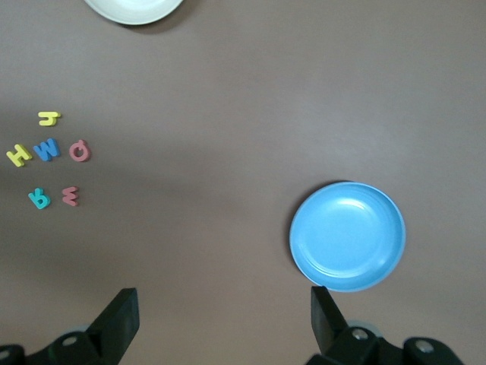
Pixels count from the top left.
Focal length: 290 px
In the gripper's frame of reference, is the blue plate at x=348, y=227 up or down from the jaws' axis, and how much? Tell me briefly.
The gripper should go 6.0 centimeters down.
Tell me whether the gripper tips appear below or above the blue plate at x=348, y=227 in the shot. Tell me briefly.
The gripper tips appear below the blue plate at x=348, y=227 in the shot.
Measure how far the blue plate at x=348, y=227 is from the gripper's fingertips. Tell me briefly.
The fingertips are 40.9 centimeters from the blue plate.
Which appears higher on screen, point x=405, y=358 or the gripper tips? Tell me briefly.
In the photo, the gripper tips appear higher than point x=405, y=358.
